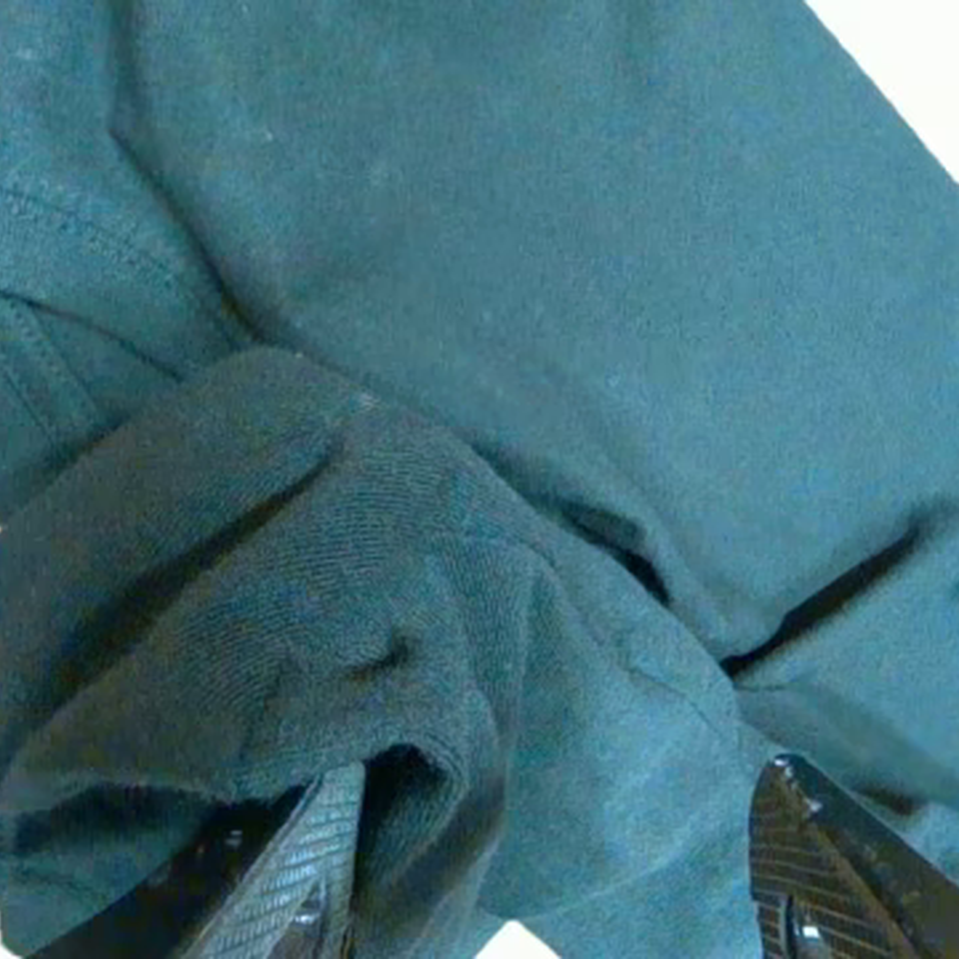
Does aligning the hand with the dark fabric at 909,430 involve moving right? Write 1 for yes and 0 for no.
1
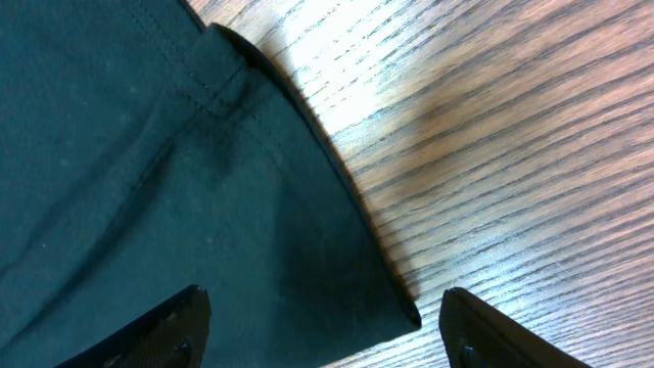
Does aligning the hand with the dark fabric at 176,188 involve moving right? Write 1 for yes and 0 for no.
0
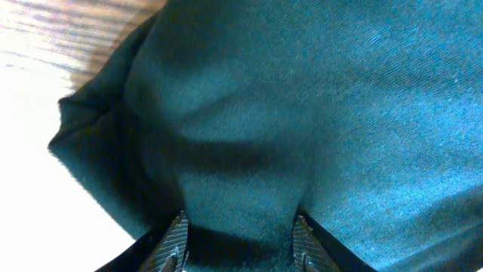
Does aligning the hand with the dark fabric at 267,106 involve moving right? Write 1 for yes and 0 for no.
1
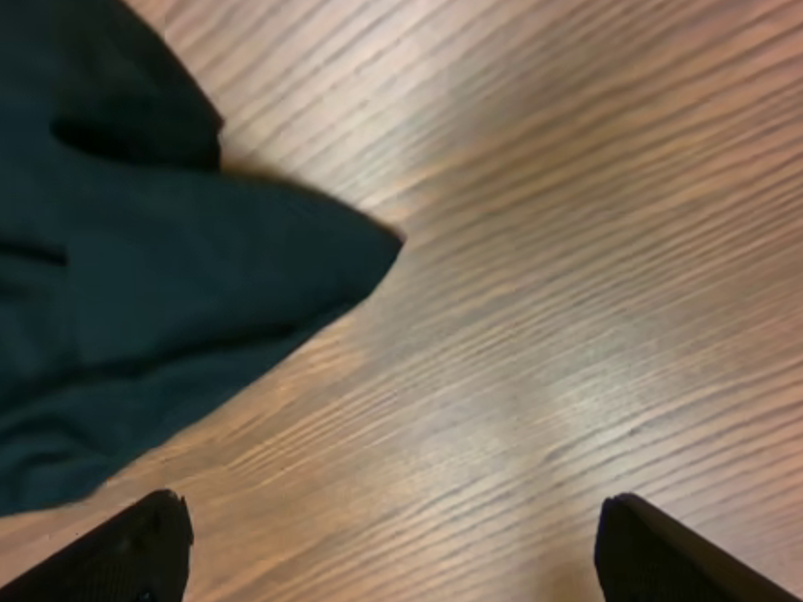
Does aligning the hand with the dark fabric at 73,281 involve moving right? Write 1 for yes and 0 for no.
0
